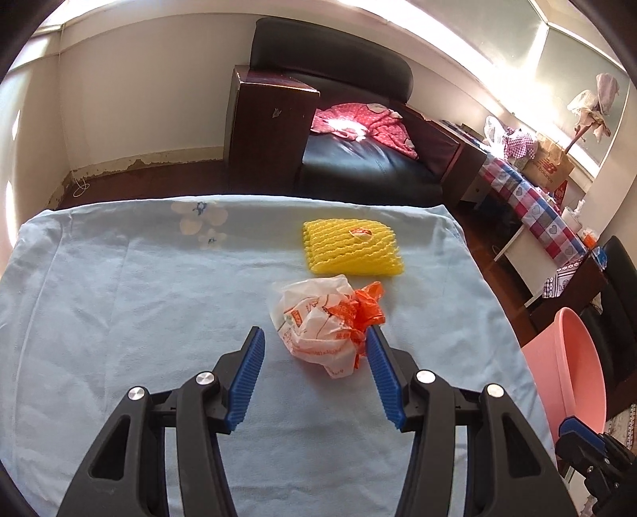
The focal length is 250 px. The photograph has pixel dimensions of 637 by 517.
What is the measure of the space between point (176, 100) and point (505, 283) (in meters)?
2.00

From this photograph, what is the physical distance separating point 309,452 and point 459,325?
0.17m

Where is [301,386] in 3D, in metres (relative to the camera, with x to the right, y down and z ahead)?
(-0.008, 0.068, 0.133)

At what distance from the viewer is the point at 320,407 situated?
127 mm

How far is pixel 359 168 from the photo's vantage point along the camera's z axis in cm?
65.4

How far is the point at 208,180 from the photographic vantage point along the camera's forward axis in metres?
1.03

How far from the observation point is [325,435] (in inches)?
4.59

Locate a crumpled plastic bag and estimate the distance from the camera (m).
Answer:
(318, 322), 0.122 m

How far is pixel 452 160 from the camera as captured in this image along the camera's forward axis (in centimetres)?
71.6

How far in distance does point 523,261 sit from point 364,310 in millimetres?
1524

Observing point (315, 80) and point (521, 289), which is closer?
point (315, 80)

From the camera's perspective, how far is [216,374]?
0.263ft

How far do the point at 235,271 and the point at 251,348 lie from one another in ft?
0.28

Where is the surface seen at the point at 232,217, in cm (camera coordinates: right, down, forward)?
(-6.8, -4.3, 18.8)

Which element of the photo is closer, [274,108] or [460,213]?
[274,108]

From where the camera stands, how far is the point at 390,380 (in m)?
0.08

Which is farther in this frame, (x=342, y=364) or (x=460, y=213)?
(x=460, y=213)

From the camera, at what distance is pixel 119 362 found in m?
0.10
